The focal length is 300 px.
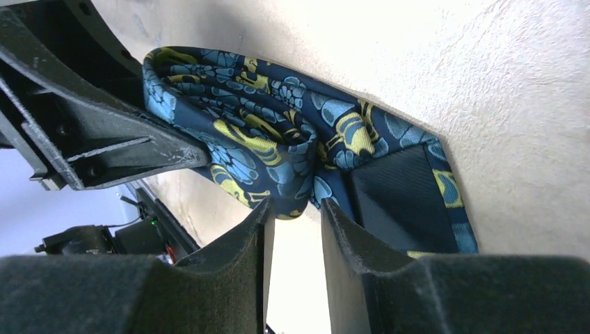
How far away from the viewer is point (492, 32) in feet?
0.324

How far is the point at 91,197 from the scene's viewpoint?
677 mm

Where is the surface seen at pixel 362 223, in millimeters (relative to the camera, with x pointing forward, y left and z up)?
(156, -32, -27)

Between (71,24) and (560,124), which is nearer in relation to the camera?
(560,124)

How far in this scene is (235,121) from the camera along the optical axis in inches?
6.28

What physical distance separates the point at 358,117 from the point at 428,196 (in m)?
0.046

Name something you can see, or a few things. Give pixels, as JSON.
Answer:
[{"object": "tie", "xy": [264, 133]}]

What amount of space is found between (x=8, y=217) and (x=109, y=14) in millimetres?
481

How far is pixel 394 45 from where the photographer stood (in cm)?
12.4

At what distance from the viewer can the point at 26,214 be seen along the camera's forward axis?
598 millimetres

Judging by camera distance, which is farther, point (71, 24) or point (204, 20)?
point (204, 20)

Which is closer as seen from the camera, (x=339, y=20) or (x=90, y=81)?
(x=339, y=20)

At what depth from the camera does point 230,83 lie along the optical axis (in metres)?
0.179

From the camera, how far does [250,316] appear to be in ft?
0.259

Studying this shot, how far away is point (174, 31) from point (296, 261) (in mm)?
219

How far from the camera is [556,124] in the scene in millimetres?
94

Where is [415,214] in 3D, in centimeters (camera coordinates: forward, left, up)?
(13.5, -5.1, -1.9)

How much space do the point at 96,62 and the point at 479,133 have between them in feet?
0.706
